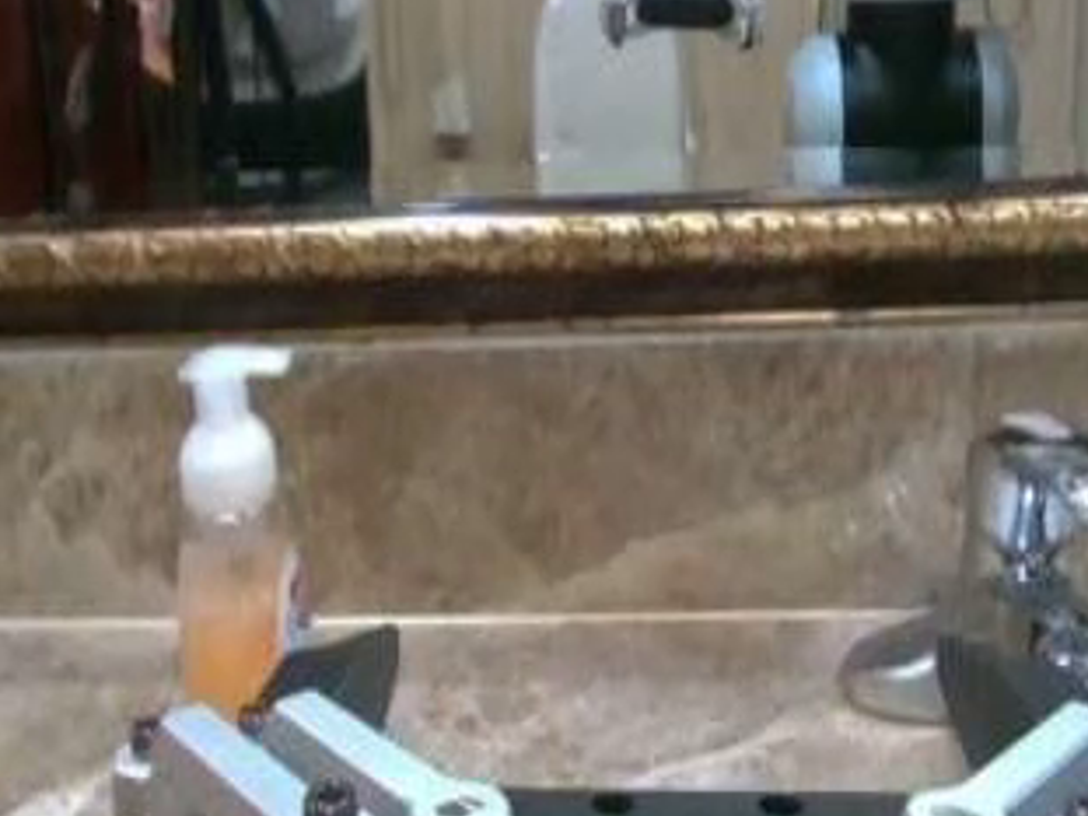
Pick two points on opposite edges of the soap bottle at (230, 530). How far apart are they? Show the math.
Physical size ≈ 3.8 cm
Edge pixels: (183, 530), (285, 530)
Size in pixels = 285 - 183 = 102 px
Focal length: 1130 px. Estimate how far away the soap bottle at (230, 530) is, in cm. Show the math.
Depth = focal length * physical size / size in pixels = 1130 * 3.8 / 102 = 42.1 cm
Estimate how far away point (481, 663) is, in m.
0.513
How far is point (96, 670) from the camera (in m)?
0.522
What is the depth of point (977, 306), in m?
0.501
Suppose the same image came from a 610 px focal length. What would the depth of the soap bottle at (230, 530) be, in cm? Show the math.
Depth = focal length * physical size / size in pixels = 610 * 3.8 / 102 = 22.7 cm
